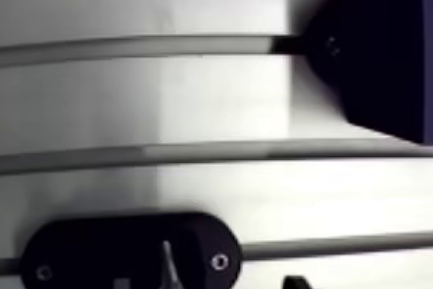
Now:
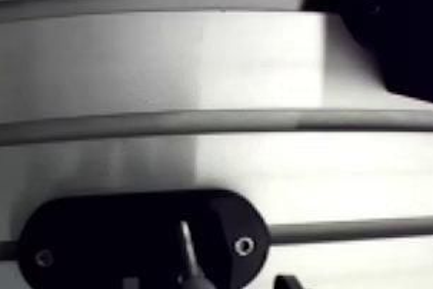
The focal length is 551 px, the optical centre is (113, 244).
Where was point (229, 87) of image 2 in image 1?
[205, 122]
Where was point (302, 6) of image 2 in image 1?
[271, 49]
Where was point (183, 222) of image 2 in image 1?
[165, 241]
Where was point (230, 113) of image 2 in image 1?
[207, 145]
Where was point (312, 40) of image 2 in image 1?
[279, 80]
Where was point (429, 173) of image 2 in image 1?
[391, 195]
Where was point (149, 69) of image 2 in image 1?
[134, 107]
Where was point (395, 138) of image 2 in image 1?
[357, 164]
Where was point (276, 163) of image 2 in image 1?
[248, 189]
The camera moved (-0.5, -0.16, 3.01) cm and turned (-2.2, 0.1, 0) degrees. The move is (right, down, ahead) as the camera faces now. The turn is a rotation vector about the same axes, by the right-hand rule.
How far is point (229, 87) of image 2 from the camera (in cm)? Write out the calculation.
Match in image 1: (205, 122)
Lens distortion: too large to triangulate
Estimated depth ≈ 20.9 cm
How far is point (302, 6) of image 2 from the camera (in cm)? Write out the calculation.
Match in image 1: (271, 49)
Lens distortion: too large to triangulate
Estimated depth ≈ 20.4 cm
